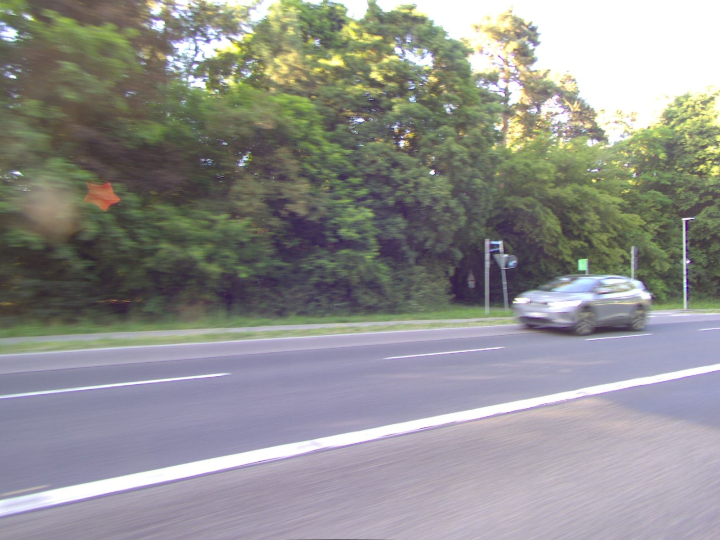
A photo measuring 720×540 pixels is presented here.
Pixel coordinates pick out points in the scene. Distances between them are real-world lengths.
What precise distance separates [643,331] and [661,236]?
2588 centimetres

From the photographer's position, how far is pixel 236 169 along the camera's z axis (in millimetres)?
15600

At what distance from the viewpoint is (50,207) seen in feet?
39.0

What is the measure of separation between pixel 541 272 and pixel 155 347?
92.5 ft

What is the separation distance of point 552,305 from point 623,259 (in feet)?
67.7

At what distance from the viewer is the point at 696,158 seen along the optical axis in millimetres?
32188

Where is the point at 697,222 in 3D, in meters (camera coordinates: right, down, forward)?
(23.89, -3.20, 32.42)

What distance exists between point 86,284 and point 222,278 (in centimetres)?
406

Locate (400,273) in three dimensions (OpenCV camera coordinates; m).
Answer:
(1.80, 0.15, 20.01)

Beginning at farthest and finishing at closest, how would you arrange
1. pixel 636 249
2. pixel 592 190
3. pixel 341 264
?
pixel 636 249, pixel 592 190, pixel 341 264

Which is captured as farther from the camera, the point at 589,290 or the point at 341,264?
the point at 341,264

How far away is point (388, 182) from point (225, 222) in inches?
323

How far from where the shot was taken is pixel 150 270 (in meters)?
14.2

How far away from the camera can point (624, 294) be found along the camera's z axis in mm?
13222

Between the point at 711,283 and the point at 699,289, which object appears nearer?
the point at 699,289

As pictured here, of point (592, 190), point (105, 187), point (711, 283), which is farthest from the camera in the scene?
point (711, 283)

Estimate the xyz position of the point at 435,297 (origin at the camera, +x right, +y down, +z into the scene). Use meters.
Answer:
(3.71, 1.29, 22.09)

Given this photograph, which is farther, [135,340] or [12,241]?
[12,241]

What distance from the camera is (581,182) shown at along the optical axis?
27.8 metres

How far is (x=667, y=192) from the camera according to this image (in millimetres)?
33880

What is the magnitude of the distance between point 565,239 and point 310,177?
20.1 meters

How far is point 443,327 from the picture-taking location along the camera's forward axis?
12133 mm

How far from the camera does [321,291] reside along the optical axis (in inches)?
676
